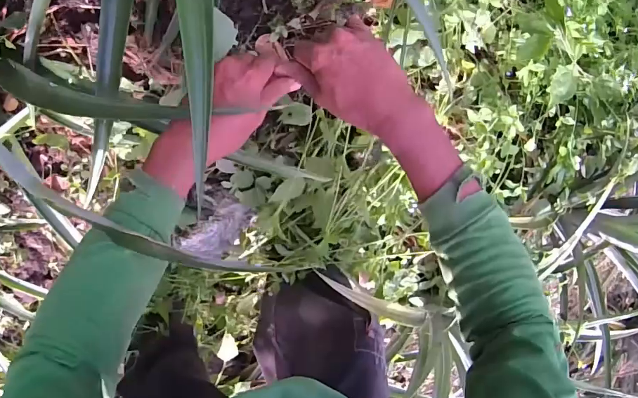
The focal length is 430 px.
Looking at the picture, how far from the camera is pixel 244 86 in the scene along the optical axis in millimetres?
387

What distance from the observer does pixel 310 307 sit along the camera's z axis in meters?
0.685

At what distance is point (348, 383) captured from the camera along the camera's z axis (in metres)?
0.546

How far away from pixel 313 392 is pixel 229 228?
580mm

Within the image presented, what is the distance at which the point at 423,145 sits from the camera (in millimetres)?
381

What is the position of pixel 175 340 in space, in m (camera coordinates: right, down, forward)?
(-0.283, 0.292, 0.814)

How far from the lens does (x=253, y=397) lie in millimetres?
255

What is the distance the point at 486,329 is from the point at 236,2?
1.976 feet

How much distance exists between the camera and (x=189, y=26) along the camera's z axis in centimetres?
29.4

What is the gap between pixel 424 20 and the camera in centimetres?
45.4

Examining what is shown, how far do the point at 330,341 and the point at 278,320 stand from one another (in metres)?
0.173

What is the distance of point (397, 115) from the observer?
1.253ft

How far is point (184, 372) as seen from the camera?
31.78 inches

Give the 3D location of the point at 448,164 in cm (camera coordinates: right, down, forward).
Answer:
(12.0, -3.1, 38.3)

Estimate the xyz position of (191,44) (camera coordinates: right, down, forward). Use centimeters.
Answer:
(-8.8, -11.4, 29.2)

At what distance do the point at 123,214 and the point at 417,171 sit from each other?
0.263m

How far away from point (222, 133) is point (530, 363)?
343 mm

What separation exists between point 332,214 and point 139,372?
471 mm
